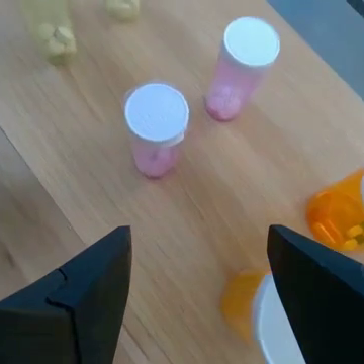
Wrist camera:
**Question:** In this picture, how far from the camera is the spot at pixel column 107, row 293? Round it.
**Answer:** approximately 8 centimeters

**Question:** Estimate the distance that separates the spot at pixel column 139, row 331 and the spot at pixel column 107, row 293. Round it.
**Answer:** approximately 10 centimeters

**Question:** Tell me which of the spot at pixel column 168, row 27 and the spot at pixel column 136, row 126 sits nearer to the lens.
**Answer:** the spot at pixel column 136, row 126

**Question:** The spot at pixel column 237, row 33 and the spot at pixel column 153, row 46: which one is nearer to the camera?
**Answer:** the spot at pixel column 237, row 33

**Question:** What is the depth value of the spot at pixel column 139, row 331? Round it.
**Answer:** approximately 17 centimeters

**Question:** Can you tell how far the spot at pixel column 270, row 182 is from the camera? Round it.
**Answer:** approximately 20 centimeters

